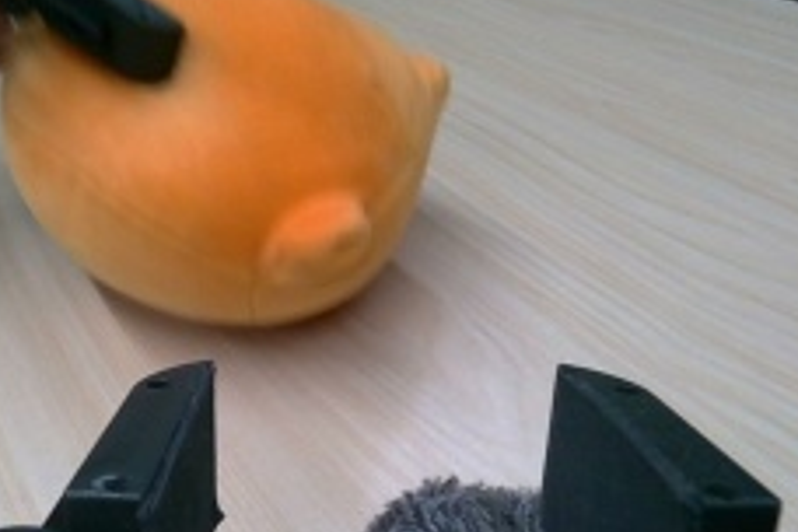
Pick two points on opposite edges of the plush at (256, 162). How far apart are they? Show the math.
Real size ≈ 13.1 cm
Endpoints: (15, 41), (400, 234)
Size in the image = √((400 − 15)² + (234 − 41)²) = 431 px
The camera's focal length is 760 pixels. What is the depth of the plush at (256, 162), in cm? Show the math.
Depth = focal length × real size ÷ size in the image = 760 × 13.1 ÷ 431 = 23.1 cm
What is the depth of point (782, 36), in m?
0.41
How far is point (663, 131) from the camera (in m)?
0.35
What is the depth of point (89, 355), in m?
0.27
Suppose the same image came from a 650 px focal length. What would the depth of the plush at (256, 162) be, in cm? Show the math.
Depth = focal length × real size ÷ size in the image = 650 × 13.1 ÷ 431 = 19.8 cm
